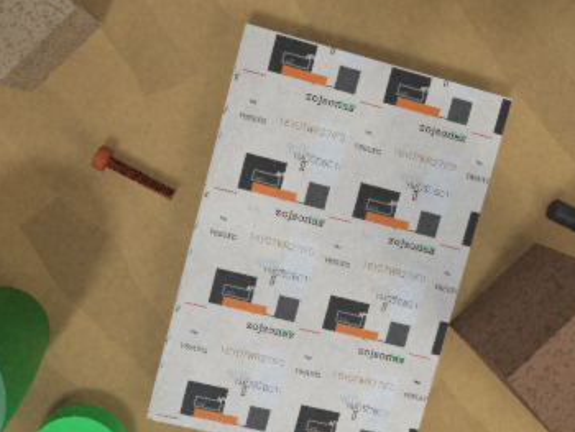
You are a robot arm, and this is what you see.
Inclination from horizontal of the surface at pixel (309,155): 0 deg
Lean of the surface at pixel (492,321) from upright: 0 deg
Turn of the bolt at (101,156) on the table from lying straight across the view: 28 deg
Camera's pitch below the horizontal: 82 deg
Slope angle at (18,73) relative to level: 89 deg
